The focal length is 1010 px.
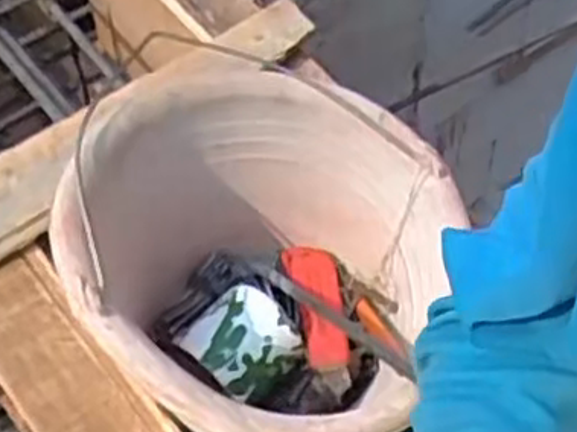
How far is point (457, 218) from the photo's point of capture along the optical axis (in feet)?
2.130

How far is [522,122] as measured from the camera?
6.475ft

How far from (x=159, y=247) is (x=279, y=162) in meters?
0.108

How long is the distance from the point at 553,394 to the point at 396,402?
0.184m

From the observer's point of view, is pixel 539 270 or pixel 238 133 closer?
pixel 539 270

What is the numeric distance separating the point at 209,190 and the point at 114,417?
0.552ft

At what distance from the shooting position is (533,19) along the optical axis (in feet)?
5.197

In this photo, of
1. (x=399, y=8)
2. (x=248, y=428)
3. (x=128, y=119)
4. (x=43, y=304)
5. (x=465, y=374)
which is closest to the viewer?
(x=465, y=374)

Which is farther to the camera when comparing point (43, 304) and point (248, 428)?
point (43, 304)

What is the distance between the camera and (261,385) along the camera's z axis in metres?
0.676

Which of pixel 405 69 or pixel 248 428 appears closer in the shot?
pixel 248 428

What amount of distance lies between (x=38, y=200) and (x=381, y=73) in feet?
2.813

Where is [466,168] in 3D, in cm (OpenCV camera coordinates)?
(36.8, -9.9, 205.6)

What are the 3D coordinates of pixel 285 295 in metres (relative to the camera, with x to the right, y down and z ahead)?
(-0.002, 0.057, 0.730)

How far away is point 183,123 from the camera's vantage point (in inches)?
26.95

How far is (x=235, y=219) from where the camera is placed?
75.2cm

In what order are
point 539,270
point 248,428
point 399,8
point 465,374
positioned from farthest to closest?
point 399,8
point 248,428
point 465,374
point 539,270

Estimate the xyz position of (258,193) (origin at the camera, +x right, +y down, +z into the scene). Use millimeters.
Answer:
(-22, -16, 743)

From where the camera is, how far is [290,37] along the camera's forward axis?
0.836 meters

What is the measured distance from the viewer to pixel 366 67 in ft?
4.955

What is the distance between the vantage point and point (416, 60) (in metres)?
1.577

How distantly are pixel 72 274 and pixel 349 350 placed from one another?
0.640ft

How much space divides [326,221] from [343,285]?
0.051 meters
